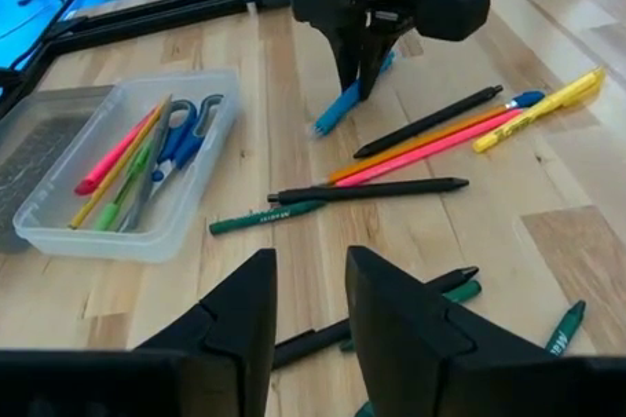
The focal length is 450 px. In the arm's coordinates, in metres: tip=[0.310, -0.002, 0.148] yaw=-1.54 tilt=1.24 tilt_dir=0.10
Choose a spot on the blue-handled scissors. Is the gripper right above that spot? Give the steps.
Blue-handled scissors: at (180, 146)
Where the gripper would land: below the picture
Gap right in the picture: about -0.121 m
Gap up in the picture: about 0.268 m
Picture right, in the arm's axes = (cos(yaw), sin(yaw)) = (cos(-1.54), sin(-1.54)) = (0.031, -1.000)
Picture up, in the arm's axes = (-sin(yaw), cos(yaw)) = (1.000, 0.031)
Move = gap right * picture right + gap up * picture up = -0.121 * (0.031, -1.000) + 0.268 * (1.000, 0.031) = (0.264, 0.129) m
Target = tip + move = (0.310, -0.002) + (0.264, 0.129) = (0.574, 0.127) m
Distance to move = sqrt(0.264^2 + 0.129^2) = 0.294 m
Lined up (within 0.02 m)? 0.294 >= 0.02, so no
